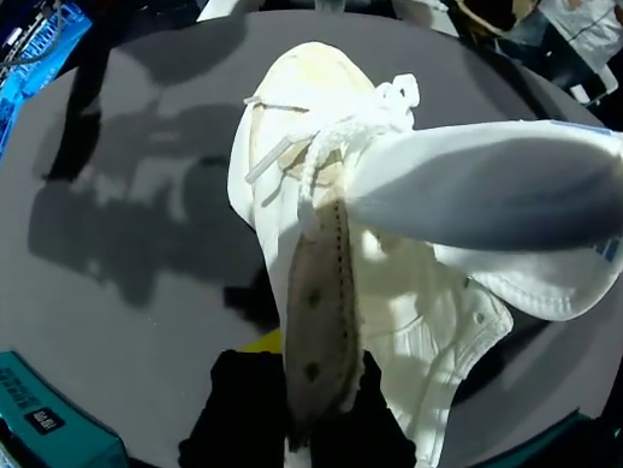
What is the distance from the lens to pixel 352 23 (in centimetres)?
25.0

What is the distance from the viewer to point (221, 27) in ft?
0.828

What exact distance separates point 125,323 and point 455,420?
36.4cm

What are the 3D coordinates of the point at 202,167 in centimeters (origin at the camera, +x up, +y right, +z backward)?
(6.3, -10.4, -22.2)

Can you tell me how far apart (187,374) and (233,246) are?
0.136 metres

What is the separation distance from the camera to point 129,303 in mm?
205

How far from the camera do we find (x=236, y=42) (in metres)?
0.246

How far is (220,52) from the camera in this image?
24.4 cm

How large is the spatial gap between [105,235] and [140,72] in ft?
0.765

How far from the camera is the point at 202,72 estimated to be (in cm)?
24.0

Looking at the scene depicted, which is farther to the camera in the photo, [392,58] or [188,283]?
[392,58]

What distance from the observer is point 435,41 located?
0.811 ft

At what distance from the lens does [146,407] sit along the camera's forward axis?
18.7cm

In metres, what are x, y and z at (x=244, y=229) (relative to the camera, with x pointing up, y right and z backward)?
(0.004, -0.057, -0.214)

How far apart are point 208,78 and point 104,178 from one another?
172mm

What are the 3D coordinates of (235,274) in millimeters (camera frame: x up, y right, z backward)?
(-35, -65, -209)

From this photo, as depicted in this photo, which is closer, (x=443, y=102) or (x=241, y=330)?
(x=241, y=330)

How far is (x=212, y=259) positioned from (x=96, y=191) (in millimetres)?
186

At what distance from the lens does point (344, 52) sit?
241mm

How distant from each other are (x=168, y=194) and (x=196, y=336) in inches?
5.42

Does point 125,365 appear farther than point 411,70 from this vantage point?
No
